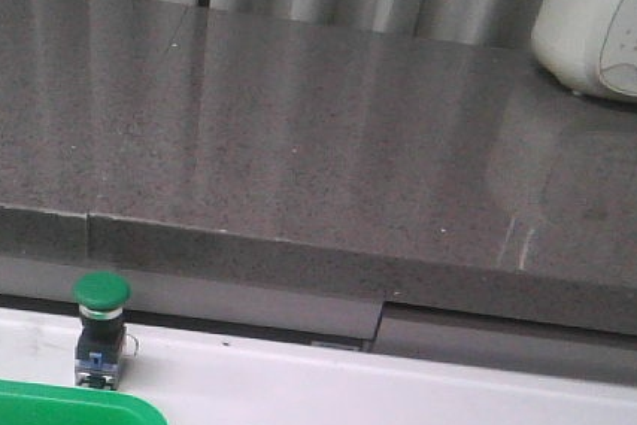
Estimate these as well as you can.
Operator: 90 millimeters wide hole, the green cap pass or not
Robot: yes
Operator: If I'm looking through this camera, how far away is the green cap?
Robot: ~483 millimeters
